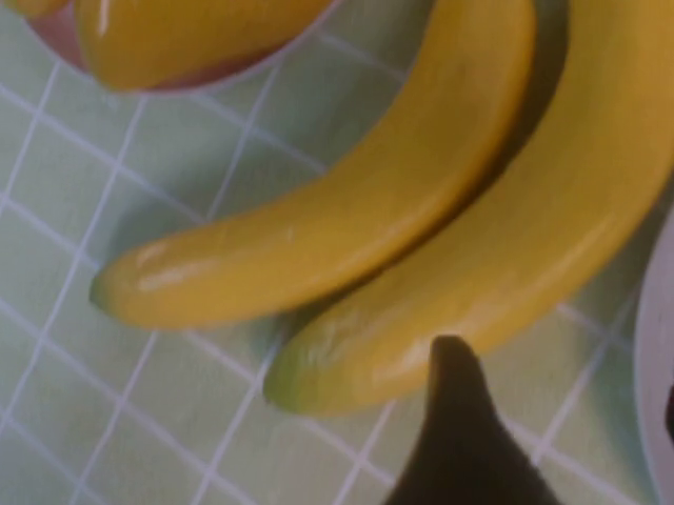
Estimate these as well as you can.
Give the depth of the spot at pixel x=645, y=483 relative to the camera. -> The depth of the spot at pixel x=645, y=483 is 0.213 meters.
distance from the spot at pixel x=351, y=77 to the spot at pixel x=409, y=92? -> distance from the spot at pixel x=351, y=77 to the spot at pixel x=409, y=92 is roughly 0.051 meters
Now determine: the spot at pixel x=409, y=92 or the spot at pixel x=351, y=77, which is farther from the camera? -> For the spot at pixel x=409, y=92 versus the spot at pixel x=351, y=77, the deeper object is the spot at pixel x=351, y=77.
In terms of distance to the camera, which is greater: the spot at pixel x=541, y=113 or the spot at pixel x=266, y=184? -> For the spot at pixel x=541, y=113 versus the spot at pixel x=266, y=184, the deeper object is the spot at pixel x=266, y=184.
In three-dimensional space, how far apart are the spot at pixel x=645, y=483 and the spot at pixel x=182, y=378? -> Measured in 3D, the distance from the spot at pixel x=645, y=483 to the spot at pixel x=182, y=378 is 0.182 meters.
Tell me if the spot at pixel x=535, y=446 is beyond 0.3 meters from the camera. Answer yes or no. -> No
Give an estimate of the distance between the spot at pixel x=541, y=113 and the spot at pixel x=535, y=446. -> The distance from the spot at pixel x=541, y=113 to the spot at pixel x=535, y=446 is 0.115 meters.
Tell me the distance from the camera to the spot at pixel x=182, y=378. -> The spot at pixel x=182, y=378 has a depth from the camera of 0.278 meters.
